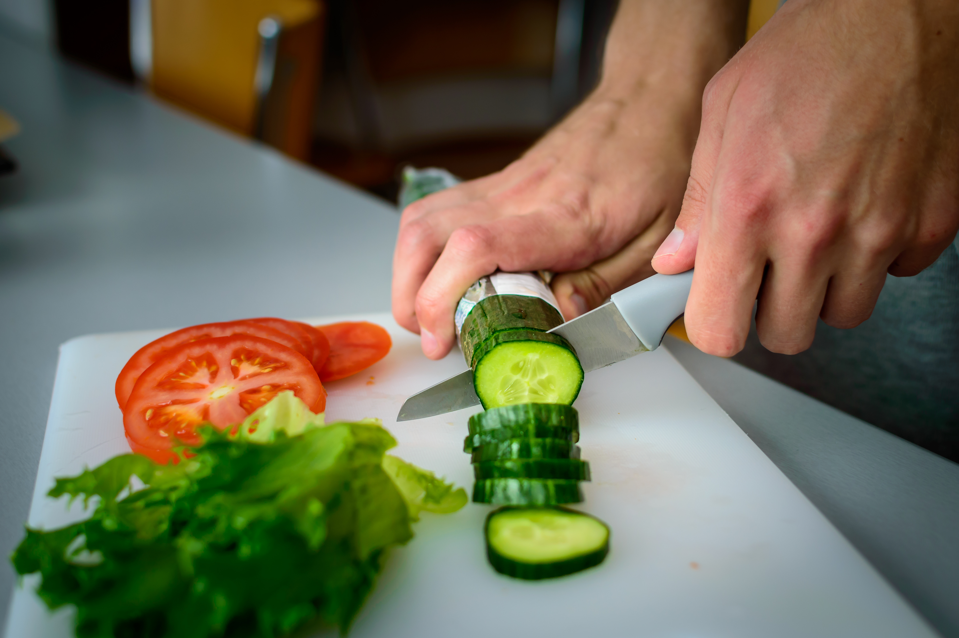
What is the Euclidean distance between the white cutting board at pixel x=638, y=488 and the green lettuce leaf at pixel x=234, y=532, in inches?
My estimate is 6.4 in.
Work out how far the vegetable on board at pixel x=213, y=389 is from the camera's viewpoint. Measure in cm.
Looks like 39.8 cm.
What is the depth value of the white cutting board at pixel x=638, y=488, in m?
The white cutting board at pixel x=638, y=488 sits about 0.378 m away.
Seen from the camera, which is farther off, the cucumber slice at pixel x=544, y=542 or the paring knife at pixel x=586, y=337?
Probably the paring knife.
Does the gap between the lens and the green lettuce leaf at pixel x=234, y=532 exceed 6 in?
Yep.
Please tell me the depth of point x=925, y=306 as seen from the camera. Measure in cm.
About 51.3 cm.
